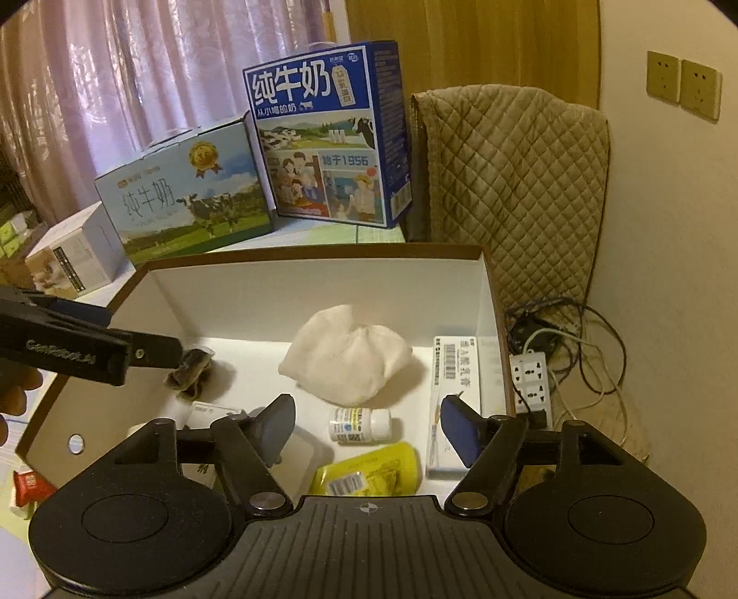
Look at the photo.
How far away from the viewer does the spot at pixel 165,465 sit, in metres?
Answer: Roughly 0.061 metres
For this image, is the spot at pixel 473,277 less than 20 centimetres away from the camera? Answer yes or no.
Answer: No
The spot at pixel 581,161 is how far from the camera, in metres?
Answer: Roughly 0.524 metres
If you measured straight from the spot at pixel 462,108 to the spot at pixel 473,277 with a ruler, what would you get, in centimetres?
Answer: Roughly 38.0 centimetres
